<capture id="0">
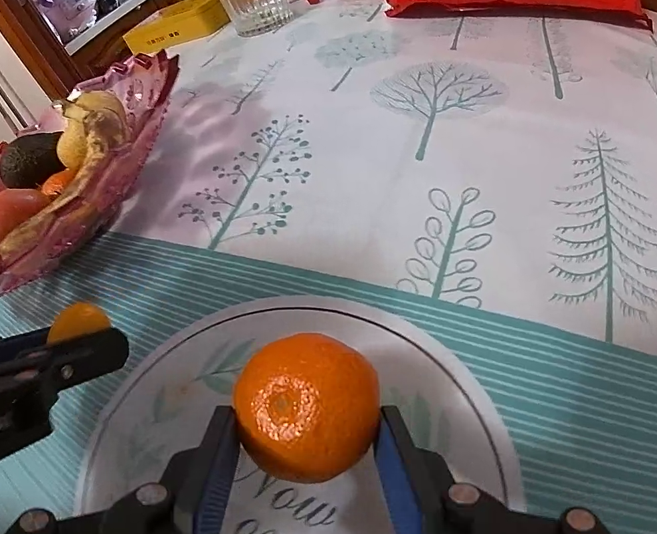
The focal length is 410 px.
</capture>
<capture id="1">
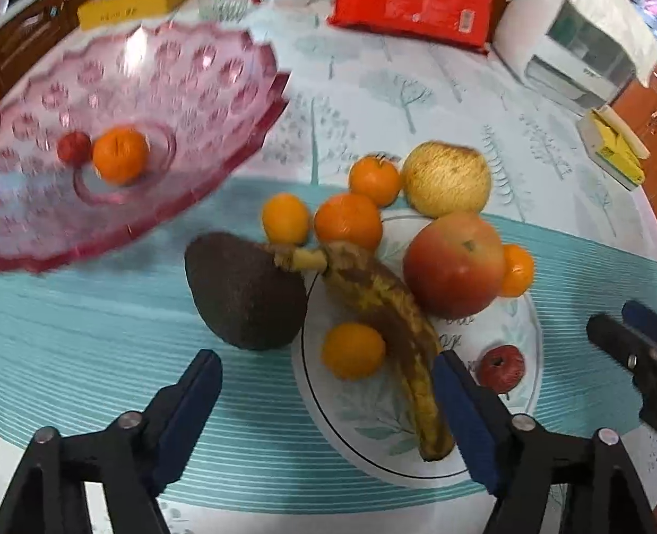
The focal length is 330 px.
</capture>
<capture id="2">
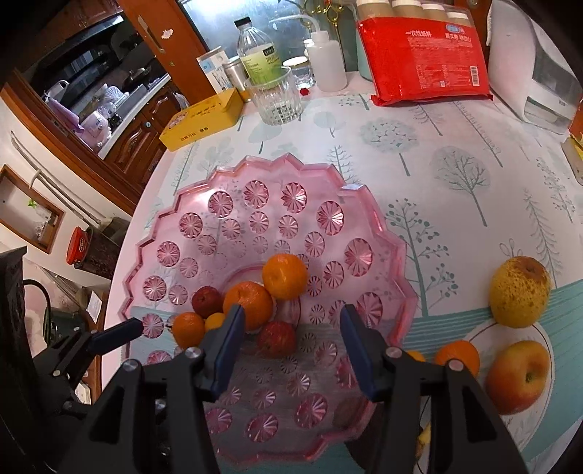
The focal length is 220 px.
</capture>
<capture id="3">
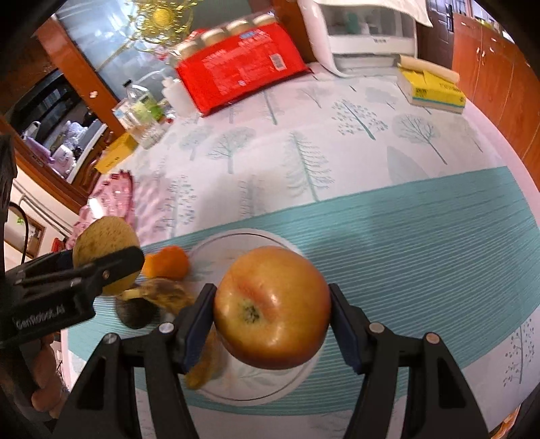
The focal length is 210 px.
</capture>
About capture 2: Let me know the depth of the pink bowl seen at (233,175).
Roughly 22.0cm.
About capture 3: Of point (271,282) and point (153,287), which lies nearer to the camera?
The closer one is point (271,282).
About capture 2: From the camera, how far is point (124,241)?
Somewhere near 34.8cm.
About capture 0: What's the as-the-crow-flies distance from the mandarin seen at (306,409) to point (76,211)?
Around 16.8cm.
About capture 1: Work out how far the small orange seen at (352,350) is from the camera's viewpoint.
About 17.2cm.
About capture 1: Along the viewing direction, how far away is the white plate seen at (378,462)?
Roughly 17.1cm.
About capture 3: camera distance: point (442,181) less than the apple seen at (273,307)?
no
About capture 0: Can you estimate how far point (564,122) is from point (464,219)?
Roughly 11.4cm in a straight line.
